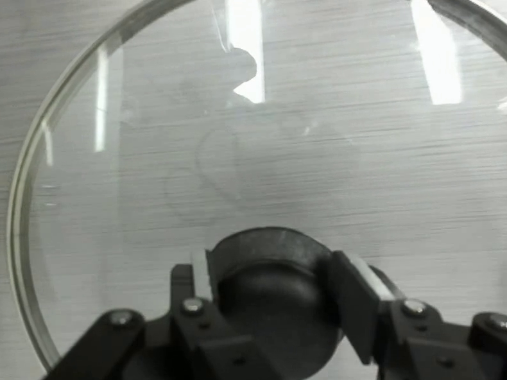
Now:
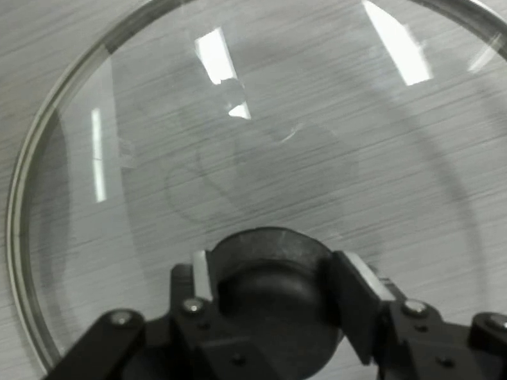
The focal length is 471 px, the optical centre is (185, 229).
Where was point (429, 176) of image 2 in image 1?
hidden
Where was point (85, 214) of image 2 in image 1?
[79, 230]
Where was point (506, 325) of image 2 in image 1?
on the gripper
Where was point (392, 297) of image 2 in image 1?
on the gripper
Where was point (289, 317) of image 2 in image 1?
moved
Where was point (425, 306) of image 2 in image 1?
on the gripper
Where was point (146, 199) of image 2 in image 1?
[126, 231]
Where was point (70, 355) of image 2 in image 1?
on the gripper
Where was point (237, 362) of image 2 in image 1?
on the gripper
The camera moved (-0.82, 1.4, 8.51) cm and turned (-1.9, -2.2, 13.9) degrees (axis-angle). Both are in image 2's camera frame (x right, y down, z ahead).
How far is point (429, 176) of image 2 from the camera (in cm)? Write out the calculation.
Same point in image 1: hidden, so can't triangulate
Depth ≈ 22.5 cm
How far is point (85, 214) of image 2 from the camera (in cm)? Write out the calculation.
Same point in image 1: (79, 230)
Lens distortion: small
Without the rotation = (79, 230) rotated by (1.9, 2.2, -13.9) degrees = (99, 238)
Parallax in y = 238 − 214 = 24 px
Pixels from centre = 238 − 229 = 9 px
Depth = (focal length × move down − pixels from centre × move ahead) ÷ parallax = (471 × 1.4 − 9 × 8.51) ÷ 24 = (659.4 − 76.59) ÷ 24 = 582.81 ÷ 24 = 24.3 cm
